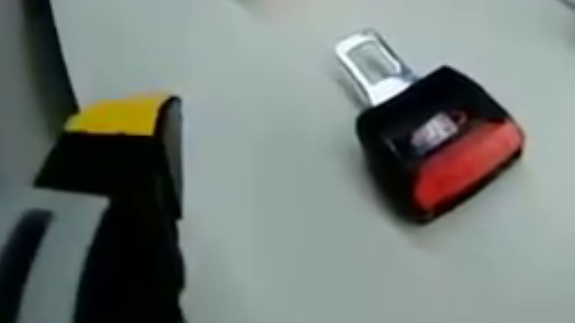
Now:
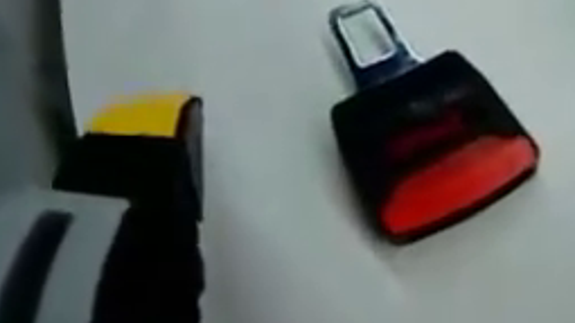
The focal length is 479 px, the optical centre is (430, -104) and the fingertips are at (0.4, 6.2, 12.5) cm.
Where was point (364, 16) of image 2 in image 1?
[366, 43]
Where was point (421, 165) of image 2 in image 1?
[439, 150]
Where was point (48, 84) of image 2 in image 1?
[56, 119]
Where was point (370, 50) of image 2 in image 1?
[377, 71]
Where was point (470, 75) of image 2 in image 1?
[465, 83]
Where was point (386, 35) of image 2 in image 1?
[389, 57]
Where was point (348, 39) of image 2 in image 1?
[354, 63]
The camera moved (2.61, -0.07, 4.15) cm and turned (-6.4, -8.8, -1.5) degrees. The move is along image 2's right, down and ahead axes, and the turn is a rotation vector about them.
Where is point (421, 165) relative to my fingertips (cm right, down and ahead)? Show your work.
Same point in image 1: (439, 150)
Lens distortion: large, but it mostly cancels out here
Corrected for the turn = (439, 150) rotated by (6.4, 8.8, 1.5) degrees = (505, 89)
Parallax in x = 505 - 421 = 84 px
Pixels from centre = 505 - 430 = 75 px
Depth = (focal length * move right - pixels from centre * move ahead) / parallax = (479 * 2.61 - 75 * 4.15) / 84 = (1250.19 - 311.25) / 84 = 938.94 / 84 = 11.2 cm
Right of the camera ≈ -0.2 cm
Down from the camera ≈ 7.1 cm
From the fingertips = (right, down, depth) - fingertips = (-0.2, 7.1, 11.2) - (0.4, 6.2, 12.5) = (-0.6, 0.9, -1.3) cm
Between the fingers? yes
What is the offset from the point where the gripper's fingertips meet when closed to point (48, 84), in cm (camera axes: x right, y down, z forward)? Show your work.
Same point in image 1: (56, 119)
Lens distortion: too large to triangulate
Depth by eye ≈ 17.0 cm
Right of the camera ≈ -19.3 cm
Down from the camera ≈ 9.5 cm
From the fingertips = (right, down, depth) - fingertips = (-19.3, 9.5, 17.0) - (0.4, 6.2, 12.5) = (-19.7, 3.3, 4.5) cm
Between the fingers? no
